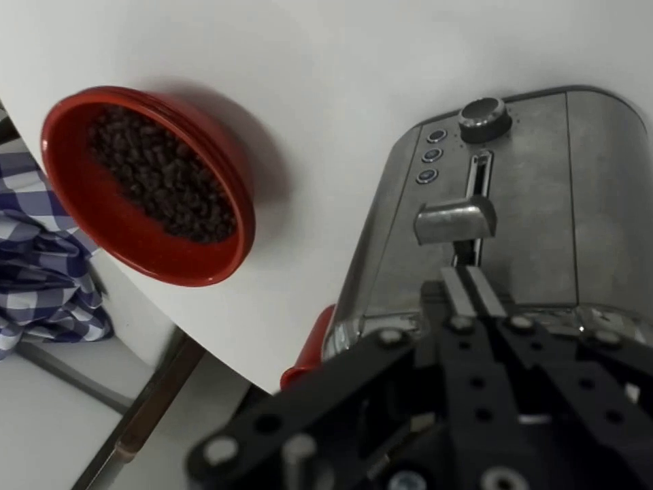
What distance is there between pixel (181, 393) and pixel (285, 24)? Report lengths in cm.
about 109.1cm
the camera and pixel (600, 56) less than 20cm apart? (Y/N)
N
So which is further, pixel (228, 389) or pixel (264, 444)?
pixel (228, 389)
distance from camera to pixel (64, 385)? Report lengths in cm.
about 115.5cm
